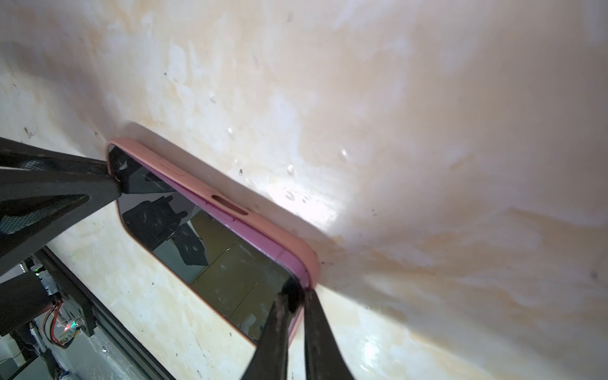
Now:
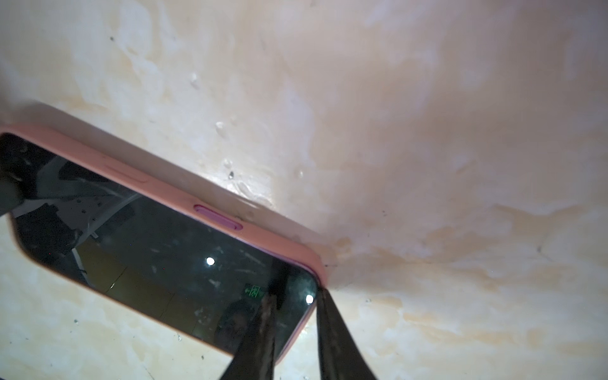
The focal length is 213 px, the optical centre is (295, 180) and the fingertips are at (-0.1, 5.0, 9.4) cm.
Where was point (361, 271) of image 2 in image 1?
[357, 273]
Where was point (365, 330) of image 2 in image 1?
[368, 341]
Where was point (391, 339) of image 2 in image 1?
[399, 360]
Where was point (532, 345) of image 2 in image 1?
out of view
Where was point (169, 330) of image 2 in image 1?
[204, 304]
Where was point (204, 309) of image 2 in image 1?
[220, 289]
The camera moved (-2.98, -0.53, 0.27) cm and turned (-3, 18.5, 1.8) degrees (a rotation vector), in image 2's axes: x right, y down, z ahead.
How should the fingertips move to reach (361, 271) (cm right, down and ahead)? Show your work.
In image 1: (357, 273)
Lens distortion: small
Without the rotation = (357, 273) rotated by (3, -18.5, -1.8) degrees = (289, 256)
Parallax in x = 289 − 361 = -72 px
Pixels from centre = 289 − 295 = -6 px
Depth = (focal length × move right − pixels from centre × move ahead) / parallax = (213 × (-2.98) − (-6) × 0.27) / (-72) = (-634.74 − (-1.62)) / (-72) = -633.12 / (-72) = 8.8 cm
Right of the camera ≈ 2.8 cm
Down from the camera ≈ 3.5 cm
Offset = (right, down, depth) − fingertips = (2.8, 3.5, 8.8) − (-0.1, 5.0, 9.4) = (2.9, -1.5, -0.6) cm
Between the fingers? maybe
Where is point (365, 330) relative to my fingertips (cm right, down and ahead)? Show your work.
In image 1: (368, 341)
Lens distortion: small
Without the rotation = (368, 341) rotated by (3, -18.5, -1.8) degrees = (300, 315)
Parallax in x = 300 − 365 = -65 px
Pixels from centre = 300 − 295 = 5 px
Depth = (focal length × move right − pixels from centre × move ahead) / parallax = (213 × (-2.98) − 5 × 0.27) / (-65) = (-634.74 − 1.35) / (-65) = -636.09 / (-65) = 9.8 cm
Right of the camera ≈ 3.2 cm
Down from the camera ≈ 6.5 cm
Offset = (right, down, depth) − fingertips = (3.2, 6.5, 9.8) − (-0.1, 5.0, 9.4) = (3.3, 1.5, 0.4) cm
Between the fingers? maybe
